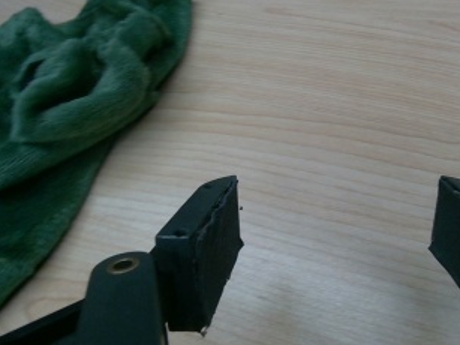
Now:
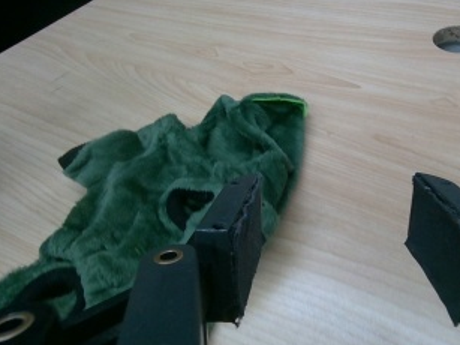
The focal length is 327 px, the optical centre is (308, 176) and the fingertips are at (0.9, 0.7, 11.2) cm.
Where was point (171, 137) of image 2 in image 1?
[32, 29]
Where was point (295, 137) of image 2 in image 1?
[178, 13]
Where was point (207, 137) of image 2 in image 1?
[82, 31]
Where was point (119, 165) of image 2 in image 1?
out of view
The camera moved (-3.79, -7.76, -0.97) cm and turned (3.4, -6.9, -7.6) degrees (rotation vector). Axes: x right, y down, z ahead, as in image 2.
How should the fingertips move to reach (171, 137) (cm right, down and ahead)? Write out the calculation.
Same point in image 1: (32, 29)
Lens distortion: small
Corrected for the turn = (32, 29) rotated by (-3.4, 6.9, 7.6) degrees = (117, 34)
Parallax in y = 34 - 137 = -103 px
Pixels from centre = 34 - 176 = -142 px
Depth = (focal length * move down - pixels from centre * move ahead) / parallax = (327 * (-7.76) - (-142) * (-0.97)) / (-103) = (-2537.52 - 137.74) / (-103) = -2675.26 / (-103) = 26.0 cm
Right of the camera = (x - centre x) * depth / focal length = (171 - 308) * 26.0 / 327 = -10.9 cm
Down from the camera = (y - centre y) * depth / focal length = (137 - 176) * 26.0 / 327 = -3.1 cm
From the fingertips = (right, down, depth) - fingertips = (-10.9, -3.1, 26.0) - (0.9, 0.7, 11.2) = (-11.8, -3.8, 14.8) cm
Between the fingers? no
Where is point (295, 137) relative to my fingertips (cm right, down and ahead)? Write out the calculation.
Same point in image 1: (178, 13)
Lens distortion: small
Corrected for the turn = (178, 13) rotated by (-3.4, 6.9, 7.6) degrees = (244, 30)
Parallax in y = 30 - 137 = -107 px
Pixels from centre = 30 - 176 = -146 px
Depth = (focal length * move down - pixels from centre * move ahead) / parallax = (327 * (-7.76) - (-146) * (-0.97)) / (-107) = (-2537.52 - 141.62) / (-107) = -2679.14 / (-107) = 25.0 cm
Right of the camera = (x - centre x) * depth / focal length = (295 - 308) * 25.0 / 327 = -1.0 cm
Down from the camera = (y - centre y) * depth / focal length = (137 - 176) * 25.0 / 327 = -3.0 cm
From the fingertips = (right, down, depth) - fingertips = (-1.0, -3.0, 25.0) - (0.9, 0.7, 11.2) = (-1.9, -3.7, 13.8) cm
Between the fingers? no
